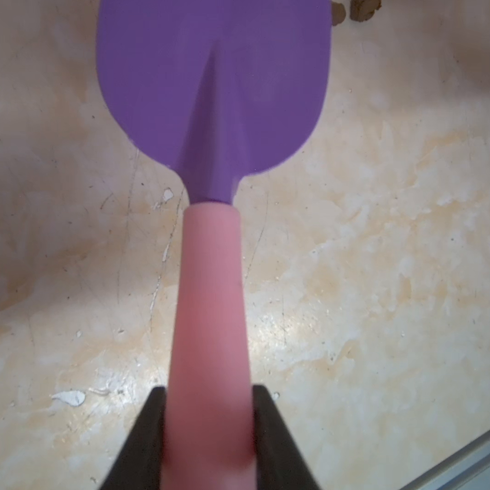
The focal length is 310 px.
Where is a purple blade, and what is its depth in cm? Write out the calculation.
Location: (216, 28)
Edge pixels: (98, 78), (326, 78)
Size in the image = 326 − 98 = 228 px
Actual size ≈ 7.1 cm
Distance from the camera = focal length × actual size ÷ size in the image = 310 × 7.1 ÷ 228 = 9.7 cm
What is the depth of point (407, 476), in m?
0.239
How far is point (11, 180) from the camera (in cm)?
16.4
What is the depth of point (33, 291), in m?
0.168
